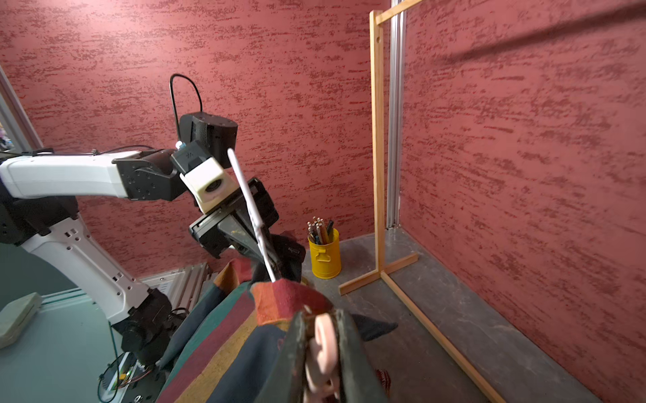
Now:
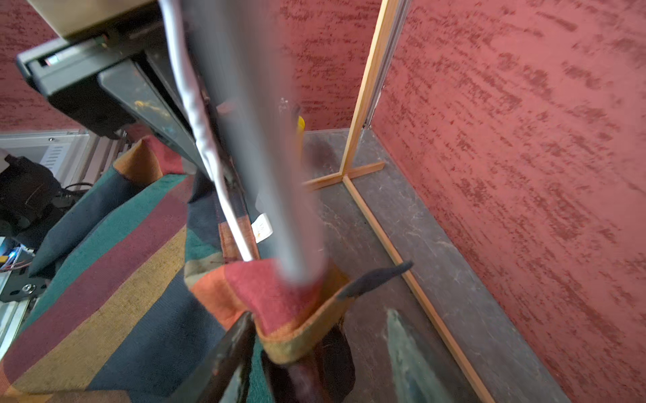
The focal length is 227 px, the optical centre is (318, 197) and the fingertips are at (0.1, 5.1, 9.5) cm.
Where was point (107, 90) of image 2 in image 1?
[220, 229]
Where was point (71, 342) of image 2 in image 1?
[186, 393]
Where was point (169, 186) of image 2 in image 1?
[243, 289]
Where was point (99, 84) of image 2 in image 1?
[217, 228]
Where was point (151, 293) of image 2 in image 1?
[230, 358]
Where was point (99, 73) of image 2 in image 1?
[217, 223]
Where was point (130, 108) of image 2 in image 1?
[229, 235]
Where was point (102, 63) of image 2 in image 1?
[218, 219]
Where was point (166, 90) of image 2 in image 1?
[244, 223]
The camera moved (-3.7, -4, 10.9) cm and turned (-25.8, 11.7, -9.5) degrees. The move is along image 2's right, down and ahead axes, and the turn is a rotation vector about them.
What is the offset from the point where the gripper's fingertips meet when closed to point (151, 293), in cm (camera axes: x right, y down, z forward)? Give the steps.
Same point in image 1: (230, 358)
Lens distortion: small, but non-square pixels can throw off triangulation
Depth by eye ≈ 15.9 cm
Right of the camera ≈ -11.8 cm
Down from the camera ≈ 6.3 cm
From the fingertips = (right, down, depth) − fingertips = (-11.8, 6.3, 15.9) − (0.1, 5.1, 9.5) = (-11.9, 1.2, 6.4) cm
Is that point where the fingertips would close? no
